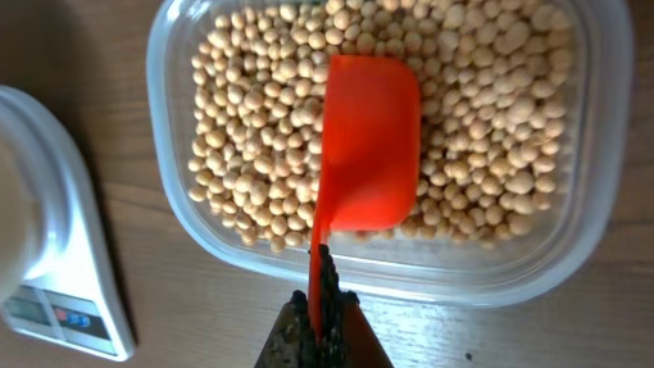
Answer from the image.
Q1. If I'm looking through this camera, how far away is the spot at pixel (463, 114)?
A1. 14.8 cm

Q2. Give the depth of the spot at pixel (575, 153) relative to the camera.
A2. 12.6 cm

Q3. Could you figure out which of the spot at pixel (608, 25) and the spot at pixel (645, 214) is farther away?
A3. the spot at pixel (645, 214)

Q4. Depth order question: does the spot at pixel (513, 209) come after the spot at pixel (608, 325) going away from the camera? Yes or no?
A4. no

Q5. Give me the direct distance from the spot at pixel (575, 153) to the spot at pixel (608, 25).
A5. 3.6 cm

